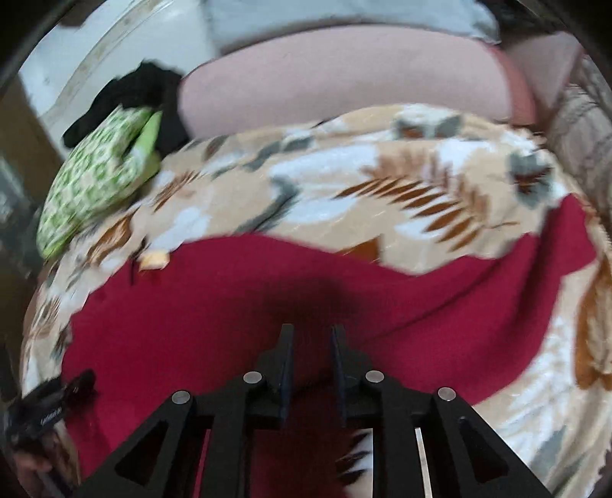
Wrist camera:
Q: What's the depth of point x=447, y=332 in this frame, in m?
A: About 0.130m.
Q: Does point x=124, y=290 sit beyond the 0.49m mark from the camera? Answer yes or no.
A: No
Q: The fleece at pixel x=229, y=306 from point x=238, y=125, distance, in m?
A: Roughly 0.328m in a straight line.
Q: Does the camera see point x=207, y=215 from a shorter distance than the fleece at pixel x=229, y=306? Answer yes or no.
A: No
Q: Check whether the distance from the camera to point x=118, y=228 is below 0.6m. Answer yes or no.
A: Yes
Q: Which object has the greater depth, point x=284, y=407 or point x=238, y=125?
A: That would be point x=238, y=125.
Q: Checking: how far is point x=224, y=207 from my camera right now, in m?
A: 0.281m or so.
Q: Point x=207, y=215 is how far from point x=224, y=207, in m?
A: My estimate is 0.027m.
